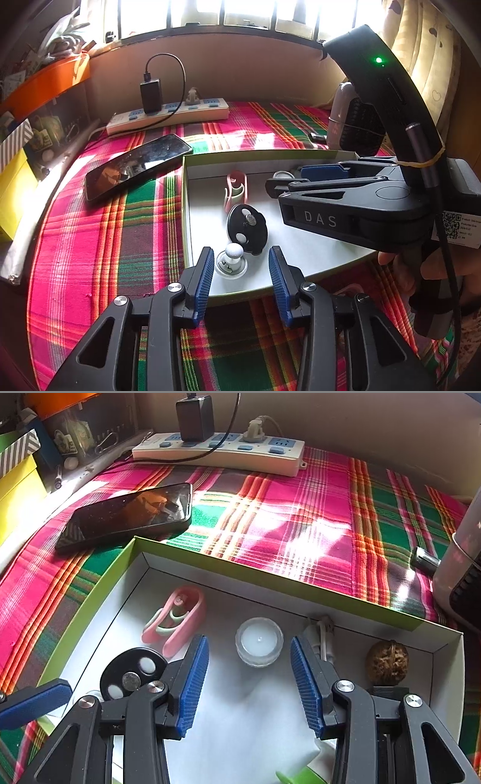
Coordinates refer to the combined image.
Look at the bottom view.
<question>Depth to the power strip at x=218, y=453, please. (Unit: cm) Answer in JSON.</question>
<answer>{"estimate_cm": 27.0}</answer>
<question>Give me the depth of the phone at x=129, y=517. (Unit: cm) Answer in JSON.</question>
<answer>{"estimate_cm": 21.5}</answer>
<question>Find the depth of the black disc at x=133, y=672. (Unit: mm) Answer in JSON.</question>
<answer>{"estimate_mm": 117}</answer>
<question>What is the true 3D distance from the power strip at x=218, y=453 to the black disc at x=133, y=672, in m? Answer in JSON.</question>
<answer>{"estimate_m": 0.268}</answer>
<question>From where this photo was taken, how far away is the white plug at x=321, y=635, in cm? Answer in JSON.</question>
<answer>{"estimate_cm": 13.5}</answer>
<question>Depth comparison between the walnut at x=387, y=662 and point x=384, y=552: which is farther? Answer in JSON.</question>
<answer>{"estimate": "point x=384, y=552"}</answer>
